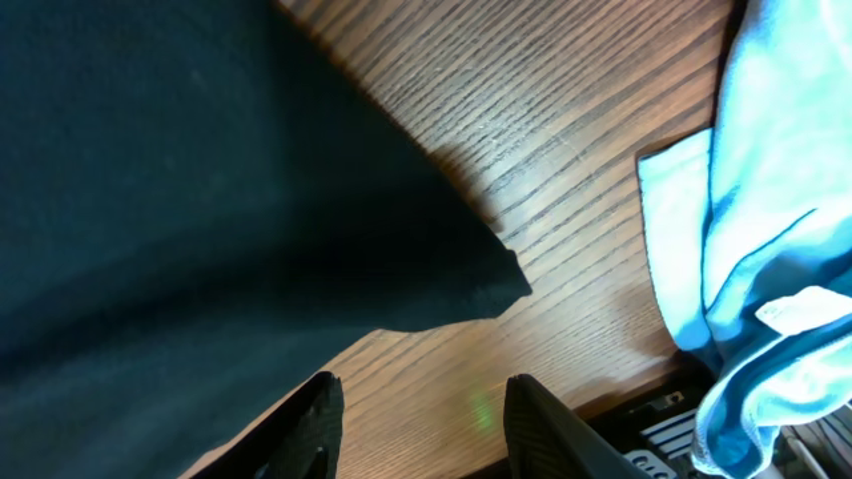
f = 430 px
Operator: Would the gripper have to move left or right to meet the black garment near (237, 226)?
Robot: The black garment near (237, 226)? left.
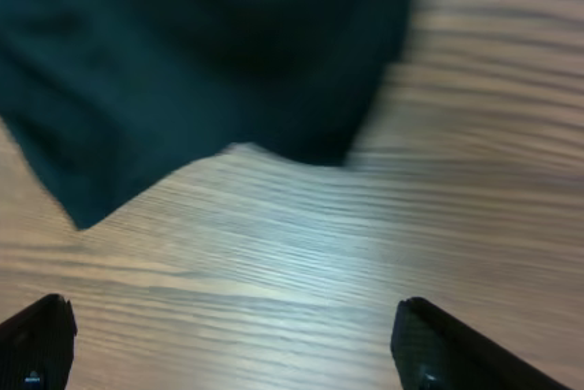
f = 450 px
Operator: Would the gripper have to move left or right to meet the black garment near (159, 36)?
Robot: The black garment near (159, 36)? left.
